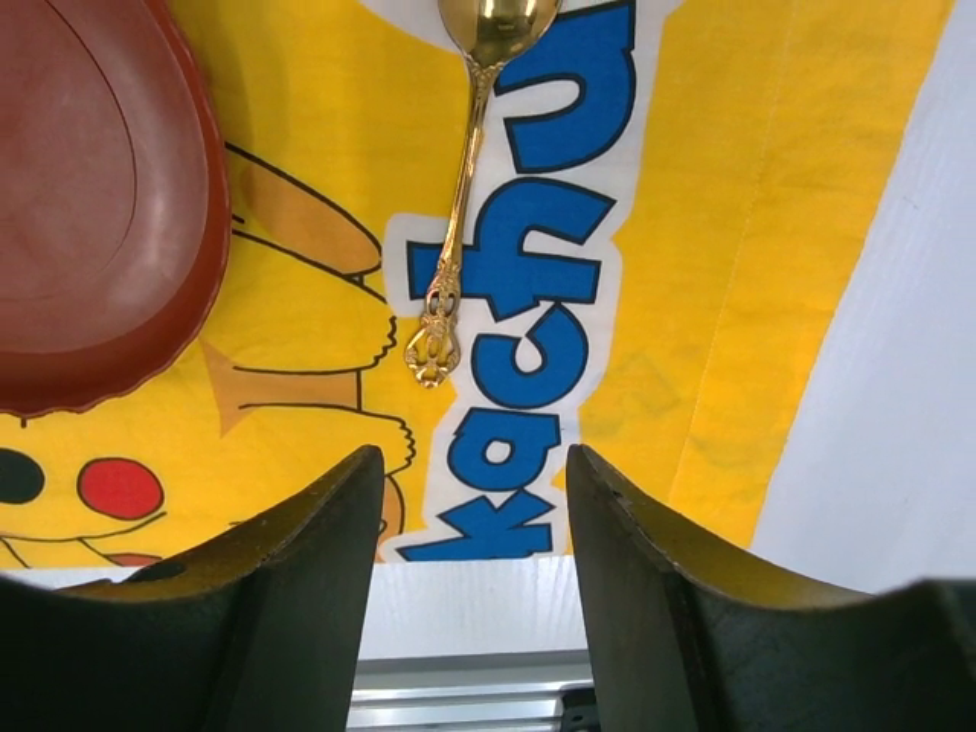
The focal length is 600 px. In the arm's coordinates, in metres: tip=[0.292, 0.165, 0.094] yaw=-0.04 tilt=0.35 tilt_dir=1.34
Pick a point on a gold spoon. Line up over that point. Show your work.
Gold spoon: pixel (493, 31)
Spot straight below the gripper: (461, 320)
Offset right in the image ≈ 0.008 m
Offset up in the image ≈ 0.091 m
Image right, in the arm's axes = (cos(yaw), sin(yaw)) = (cos(-0.04), sin(-0.04)) = (0.999, -0.040)
Image up, in the arm's axes = (-sin(yaw), cos(yaw)) = (0.040, 0.999)
Move = offset right * image right + offset up * image up = 0.008 * (0.999, -0.040) + 0.091 * (0.040, 0.999) = (0.012, 0.091) m
New position = tip + move = (0.292, 0.165) + (0.012, 0.091) = (0.304, 0.256) m
Length of the move = sqrt(0.012^2 + 0.091^2) = 0.092 m
Lined up before the move (within 0.02 m)? 0.092 >= 0.02, so no
